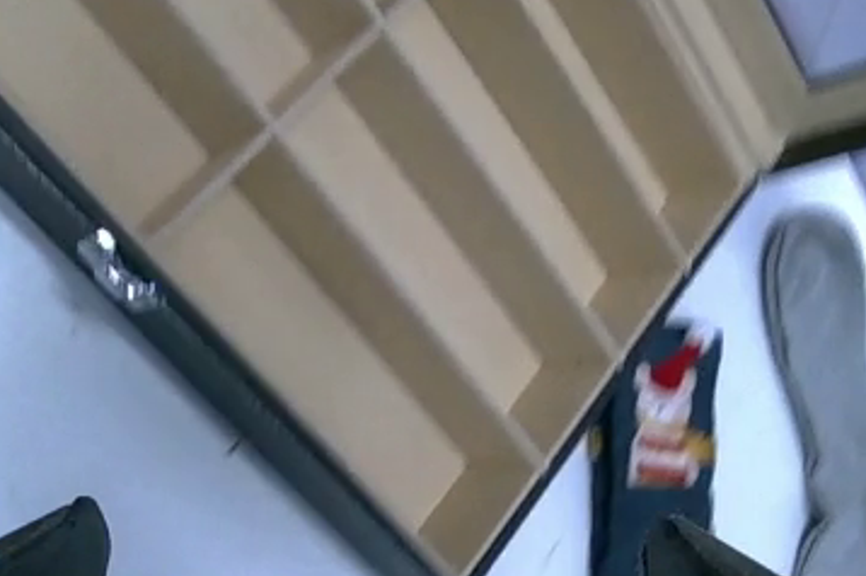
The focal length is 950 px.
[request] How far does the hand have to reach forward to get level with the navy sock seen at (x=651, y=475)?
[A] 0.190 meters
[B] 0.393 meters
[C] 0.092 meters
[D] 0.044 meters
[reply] A
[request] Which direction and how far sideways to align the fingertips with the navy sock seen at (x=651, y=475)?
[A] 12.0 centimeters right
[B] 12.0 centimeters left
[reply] A
